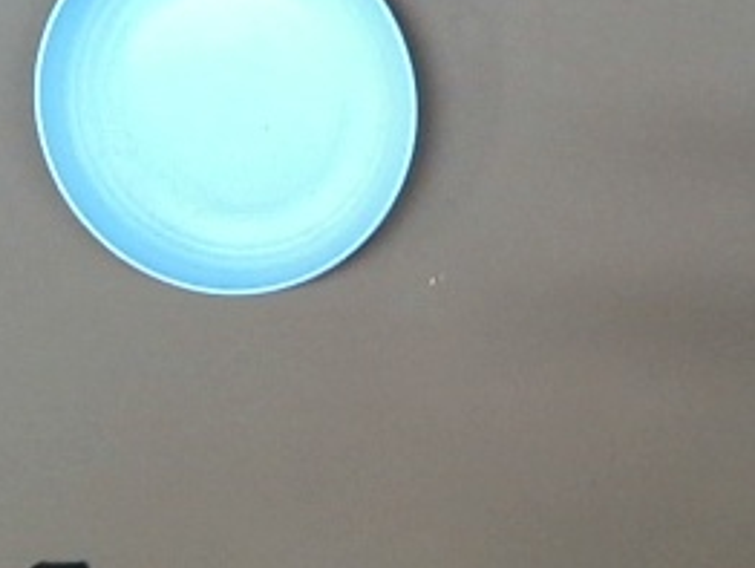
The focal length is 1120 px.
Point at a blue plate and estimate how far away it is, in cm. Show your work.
Location: (226, 73)
Edges: (36, 100), (416, 100)
Size in the image = 416 - 36 = 380 px
Actual size ≈ 19.8 cm
Depth = focal length · actual size / size in the image = 1120 · 19.8 / 380 = 58.4 cm
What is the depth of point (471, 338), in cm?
62.0
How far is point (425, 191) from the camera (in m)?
0.605
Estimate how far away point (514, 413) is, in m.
0.628
